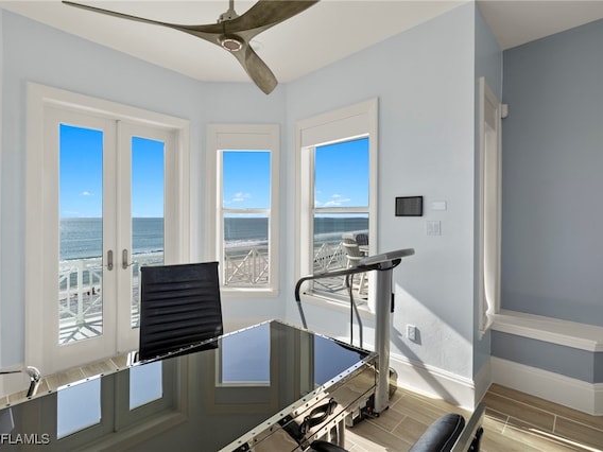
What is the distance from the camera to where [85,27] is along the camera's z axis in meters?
2.80

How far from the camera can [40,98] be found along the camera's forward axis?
275 cm

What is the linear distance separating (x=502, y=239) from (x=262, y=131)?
9.18 feet

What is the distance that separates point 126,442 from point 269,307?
285 centimetres

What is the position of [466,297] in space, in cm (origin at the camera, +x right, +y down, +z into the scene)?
(123, 53, 232)

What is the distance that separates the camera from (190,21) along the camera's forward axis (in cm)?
263

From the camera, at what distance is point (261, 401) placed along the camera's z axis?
1.20 meters

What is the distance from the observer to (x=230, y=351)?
5.60 ft

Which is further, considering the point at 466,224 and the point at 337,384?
the point at 466,224

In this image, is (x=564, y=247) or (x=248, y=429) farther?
(x=564, y=247)

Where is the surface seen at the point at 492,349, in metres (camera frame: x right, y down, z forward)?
(1.64, 1.07, 2.68)

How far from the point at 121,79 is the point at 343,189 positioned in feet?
8.04

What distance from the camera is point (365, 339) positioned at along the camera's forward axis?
118 inches

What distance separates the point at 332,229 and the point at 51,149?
2712 mm

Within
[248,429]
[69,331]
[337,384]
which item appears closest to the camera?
[248,429]

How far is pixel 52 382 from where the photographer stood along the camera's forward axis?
280cm

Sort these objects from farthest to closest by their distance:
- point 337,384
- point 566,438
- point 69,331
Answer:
point 69,331 > point 566,438 > point 337,384

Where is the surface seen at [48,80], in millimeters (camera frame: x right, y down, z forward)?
(-2134, -1234, 2810)

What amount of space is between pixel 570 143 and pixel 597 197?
19.7 inches

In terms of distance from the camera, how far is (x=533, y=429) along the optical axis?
203 cm

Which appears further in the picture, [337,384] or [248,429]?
[337,384]

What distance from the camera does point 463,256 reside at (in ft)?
7.68

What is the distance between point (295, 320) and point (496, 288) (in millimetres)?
2105
